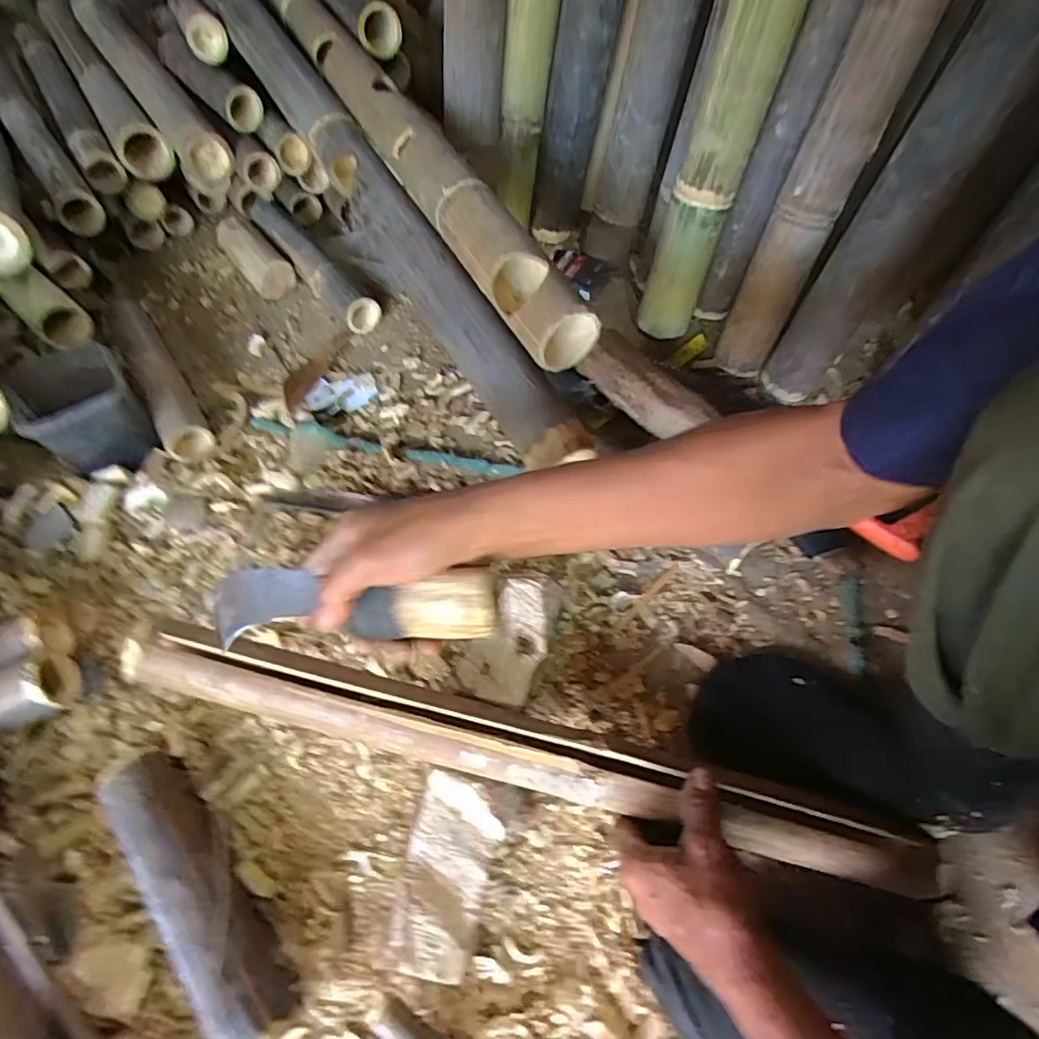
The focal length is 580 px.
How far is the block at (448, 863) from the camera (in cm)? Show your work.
Opposite edges: (473, 782), (419, 979)
Real size ≈ 16.6 cm
Size in the image = √((473 − 419)² + (979 − 782)²) = 204 px
Depth = focal length × real size ÷ size in the image = 580 × 16.6 ÷ 204 = 47.2 cm
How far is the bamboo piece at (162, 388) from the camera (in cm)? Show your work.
Opposite edges: (119, 295), (197, 461)
Real size ≈ 24.6 cm
Size in the image = √((197 − 119)² + (461 − 295)²) = 183 px
Depth = focal length × real size ÷ size in the image = 580 × 24.6 ÷ 183 = 78.0 cm
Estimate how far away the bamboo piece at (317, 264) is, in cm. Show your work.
Opposite edges: (254, 201), (378, 325)
Real size ≈ 26.3 cm
Size in the image = √((378 − 254)² + (325 − 201)²) = 175 px
Depth = focal length × real size ÷ size in the image = 580 × 26.3 ÷ 175 = 87.2 cm
